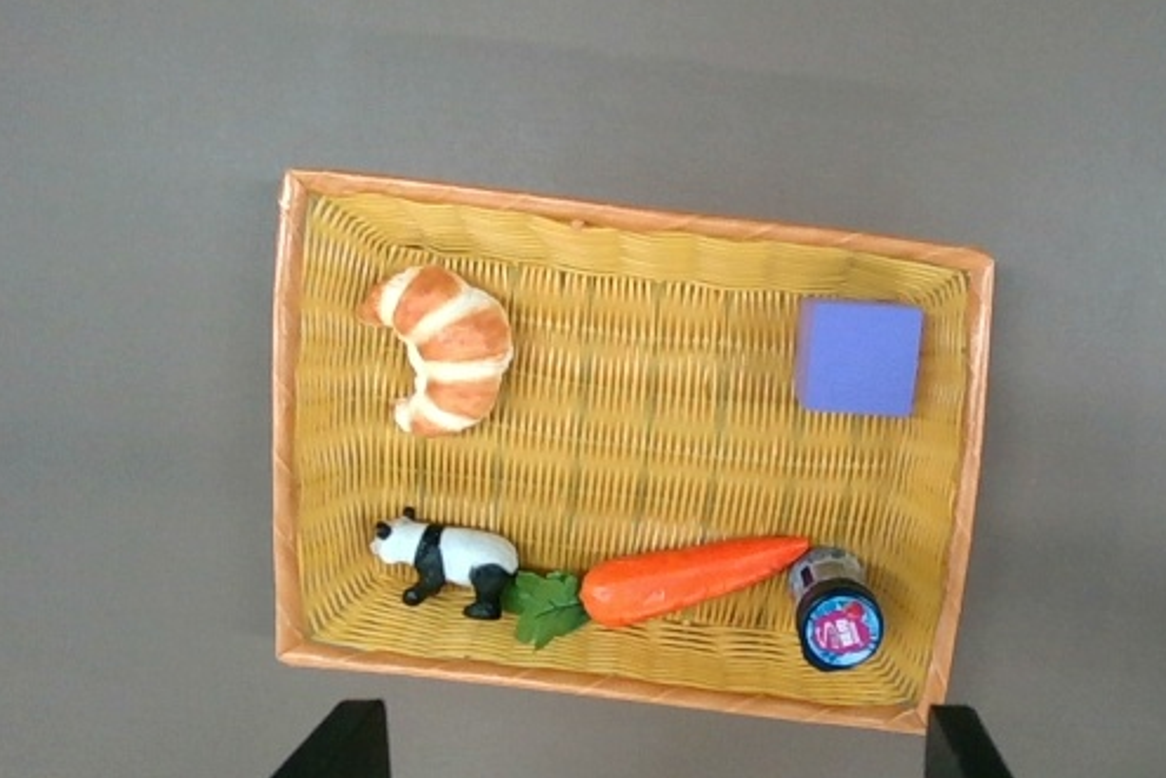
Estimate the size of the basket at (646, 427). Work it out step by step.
Real size ≈ 39.9 cm
Opposite edges: (274, 414), (974, 491)
Apparent size = √((974 - 274)² + (491 - 414)²) = 704 px
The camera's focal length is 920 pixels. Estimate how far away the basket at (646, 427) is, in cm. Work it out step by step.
Distance from the camera = focal length · real size / apparent size = 920 · 39.9 / 704 = 52.1 cm
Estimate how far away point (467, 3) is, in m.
0.55
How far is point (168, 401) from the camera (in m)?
0.58
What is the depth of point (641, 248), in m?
0.53
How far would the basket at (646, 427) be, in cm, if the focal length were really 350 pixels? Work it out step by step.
Distance from the camera = focal length · real size / apparent size = 350 · 39.9 / 704 = 19.8 cm
